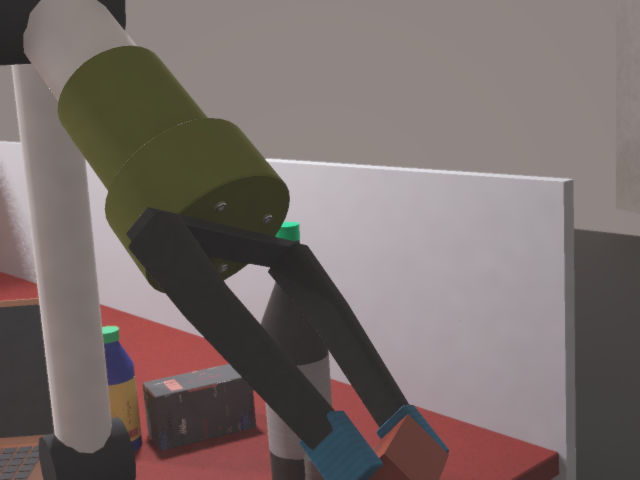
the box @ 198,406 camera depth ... 46 inches.
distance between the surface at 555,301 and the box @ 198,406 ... 18 inches.
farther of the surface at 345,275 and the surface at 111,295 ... The surface at 111,295.
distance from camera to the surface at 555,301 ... 41 inches.
